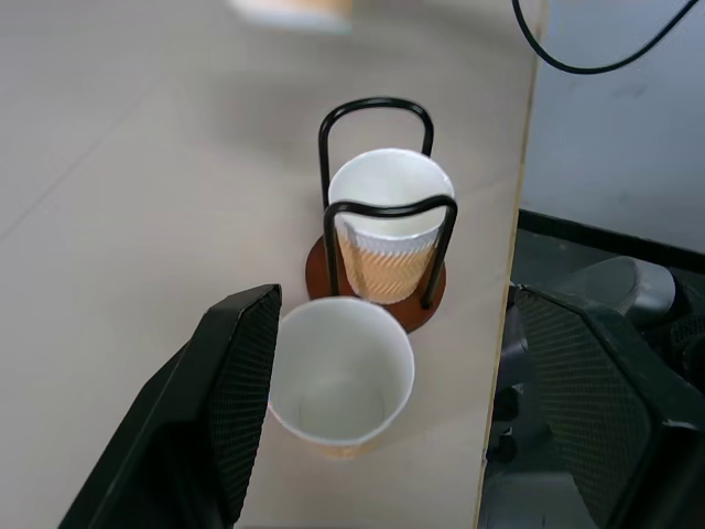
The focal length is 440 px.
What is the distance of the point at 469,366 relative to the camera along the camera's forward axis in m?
0.290

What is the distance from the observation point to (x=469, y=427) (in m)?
0.269

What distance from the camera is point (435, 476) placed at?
25.4 cm

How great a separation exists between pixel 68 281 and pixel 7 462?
12.9cm

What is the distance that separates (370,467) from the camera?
0.256 metres

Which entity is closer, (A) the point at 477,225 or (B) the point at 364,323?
(B) the point at 364,323

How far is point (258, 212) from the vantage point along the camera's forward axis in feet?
1.195

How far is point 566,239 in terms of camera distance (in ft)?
3.803

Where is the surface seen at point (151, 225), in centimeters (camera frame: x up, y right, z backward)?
(3.4, -16.8, -36.0)

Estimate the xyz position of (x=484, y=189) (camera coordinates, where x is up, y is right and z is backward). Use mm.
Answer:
(67, 113, -374)

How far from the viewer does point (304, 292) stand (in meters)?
0.323

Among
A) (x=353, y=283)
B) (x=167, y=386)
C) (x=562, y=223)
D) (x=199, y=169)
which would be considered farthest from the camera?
(x=562, y=223)

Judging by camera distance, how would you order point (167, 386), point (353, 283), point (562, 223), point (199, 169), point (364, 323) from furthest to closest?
point (562, 223)
point (199, 169)
point (353, 283)
point (364, 323)
point (167, 386)

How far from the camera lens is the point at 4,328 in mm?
310

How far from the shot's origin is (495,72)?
45.9cm

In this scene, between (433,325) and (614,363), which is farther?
(433,325)

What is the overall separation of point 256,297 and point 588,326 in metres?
0.064

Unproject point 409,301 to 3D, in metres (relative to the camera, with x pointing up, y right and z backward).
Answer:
(-0.024, 0.039, -0.304)

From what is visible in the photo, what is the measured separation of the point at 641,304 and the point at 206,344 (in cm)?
46.1

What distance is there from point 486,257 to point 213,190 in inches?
9.33

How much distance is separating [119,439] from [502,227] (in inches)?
13.11

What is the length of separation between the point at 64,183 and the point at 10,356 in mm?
168

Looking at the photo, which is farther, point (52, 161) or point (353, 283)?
point (52, 161)
